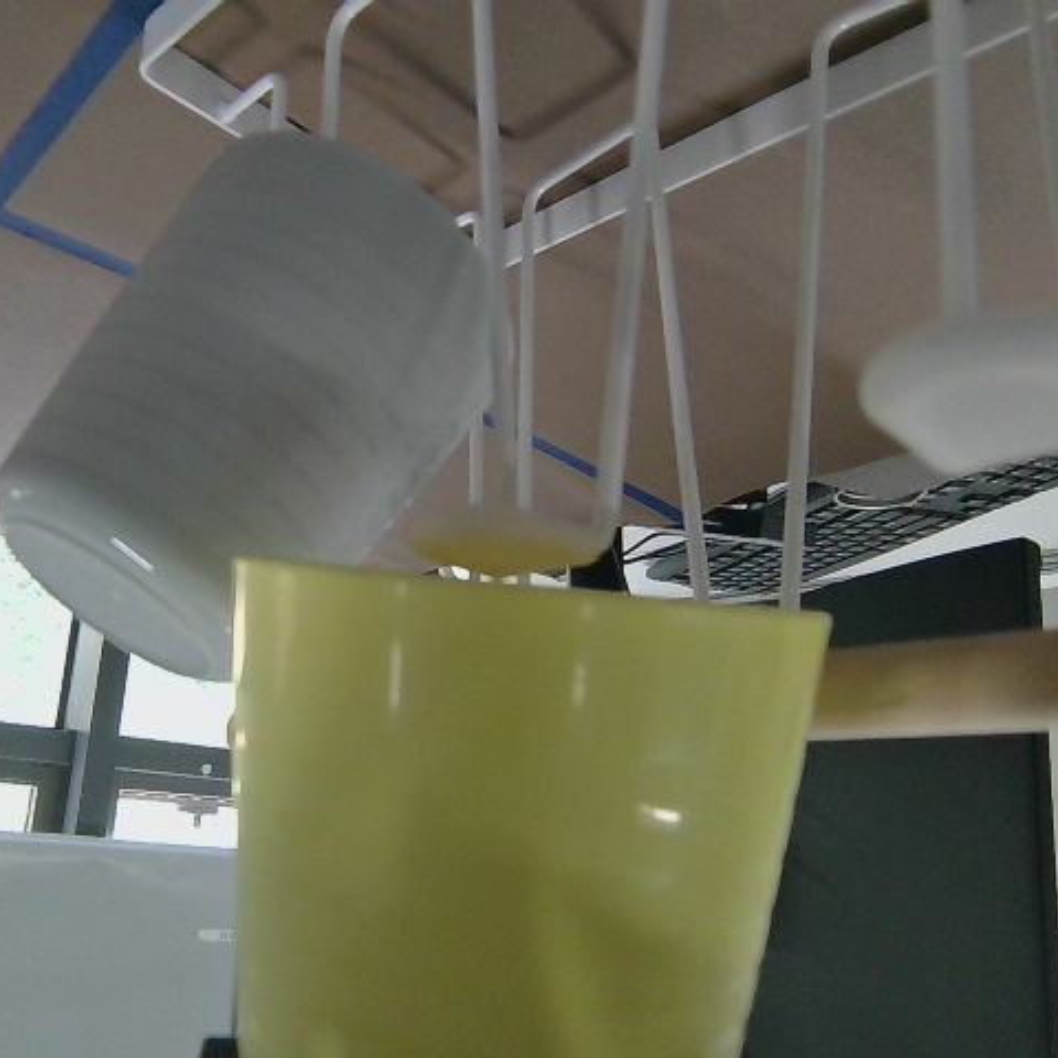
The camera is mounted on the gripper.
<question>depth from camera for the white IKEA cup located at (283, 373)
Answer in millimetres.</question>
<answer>166 millimetres.</answer>
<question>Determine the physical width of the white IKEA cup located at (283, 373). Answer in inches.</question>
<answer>2.5 inches.</answer>
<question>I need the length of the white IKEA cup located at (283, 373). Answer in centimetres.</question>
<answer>9.7 centimetres.</answer>
